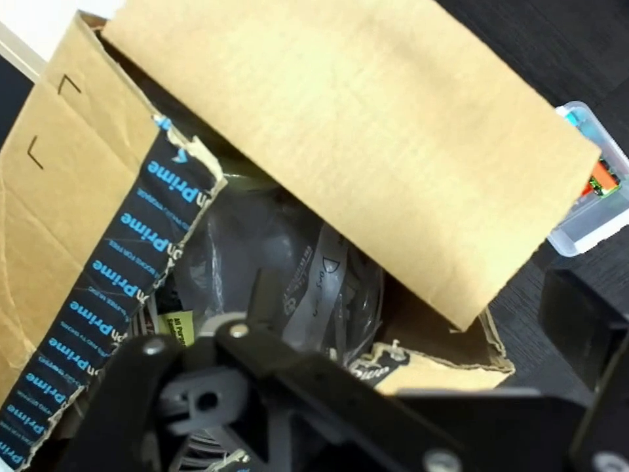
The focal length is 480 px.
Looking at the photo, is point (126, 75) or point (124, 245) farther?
point (124, 245)

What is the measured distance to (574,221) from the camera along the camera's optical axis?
1.29m

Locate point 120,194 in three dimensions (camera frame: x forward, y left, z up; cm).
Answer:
(23.5, 9.4, 2.0)

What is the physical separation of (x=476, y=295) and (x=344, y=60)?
0.13 meters

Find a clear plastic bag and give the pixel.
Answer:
(267, 242)

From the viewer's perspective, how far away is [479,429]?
0.284 ft

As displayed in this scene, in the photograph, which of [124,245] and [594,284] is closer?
[124,245]

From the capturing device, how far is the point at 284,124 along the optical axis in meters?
0.23

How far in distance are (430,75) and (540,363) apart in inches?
57.34

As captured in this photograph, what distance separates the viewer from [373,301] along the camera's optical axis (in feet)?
1.24

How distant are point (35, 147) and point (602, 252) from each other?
143.0cm

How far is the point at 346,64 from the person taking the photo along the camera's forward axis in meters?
0.23

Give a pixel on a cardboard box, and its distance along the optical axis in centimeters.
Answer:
(65, 183), 24.8 centimeters

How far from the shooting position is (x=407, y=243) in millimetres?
235

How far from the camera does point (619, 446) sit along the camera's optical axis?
0.236 ft

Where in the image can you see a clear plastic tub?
[589, 223]

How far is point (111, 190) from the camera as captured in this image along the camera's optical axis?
237 mm

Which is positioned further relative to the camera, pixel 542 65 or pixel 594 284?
pixel 594 284

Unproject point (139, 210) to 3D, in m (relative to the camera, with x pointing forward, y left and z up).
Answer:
(0.232, 0.084, 0.012)

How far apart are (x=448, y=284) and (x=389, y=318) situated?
0.16 metres
